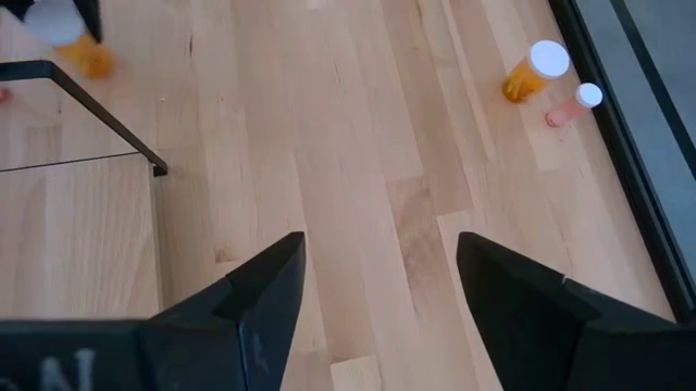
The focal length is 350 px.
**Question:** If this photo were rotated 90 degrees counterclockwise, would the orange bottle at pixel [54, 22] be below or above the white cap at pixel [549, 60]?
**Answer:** below

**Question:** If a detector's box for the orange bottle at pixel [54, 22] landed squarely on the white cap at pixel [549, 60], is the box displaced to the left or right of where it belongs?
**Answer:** right

